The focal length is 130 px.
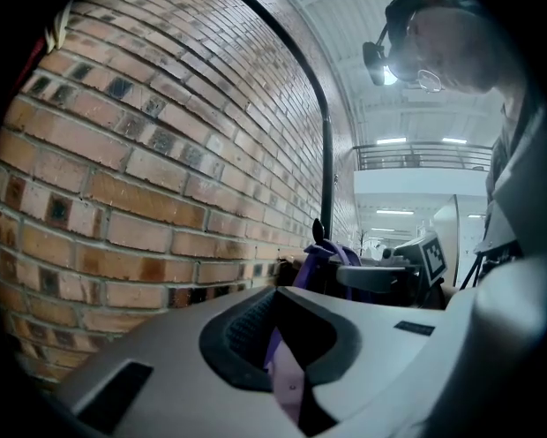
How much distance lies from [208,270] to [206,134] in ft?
1.081

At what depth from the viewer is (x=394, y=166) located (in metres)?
2.948

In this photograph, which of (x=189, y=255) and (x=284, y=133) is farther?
(x=284, y=133)

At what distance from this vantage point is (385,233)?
188.79 inches

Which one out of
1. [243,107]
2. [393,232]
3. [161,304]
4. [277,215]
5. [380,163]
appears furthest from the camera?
[393,232]

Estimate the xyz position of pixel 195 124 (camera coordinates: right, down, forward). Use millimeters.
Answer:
(-181, -220, 245)

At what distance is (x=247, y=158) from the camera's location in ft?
1.238

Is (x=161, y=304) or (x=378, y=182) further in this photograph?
(x=378, y=182)

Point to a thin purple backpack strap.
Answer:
(273, 345)

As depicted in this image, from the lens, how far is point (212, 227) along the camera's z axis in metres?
0.303

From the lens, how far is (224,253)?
1.087 ft

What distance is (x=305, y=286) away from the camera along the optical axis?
21.1cm

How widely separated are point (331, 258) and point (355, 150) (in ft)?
15.117

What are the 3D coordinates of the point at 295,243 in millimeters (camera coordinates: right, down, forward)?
(109, 118, 635)

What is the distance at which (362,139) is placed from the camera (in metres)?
4.215

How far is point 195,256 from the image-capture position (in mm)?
270

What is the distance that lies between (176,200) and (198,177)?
71 millimetres

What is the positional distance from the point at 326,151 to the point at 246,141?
0.239m
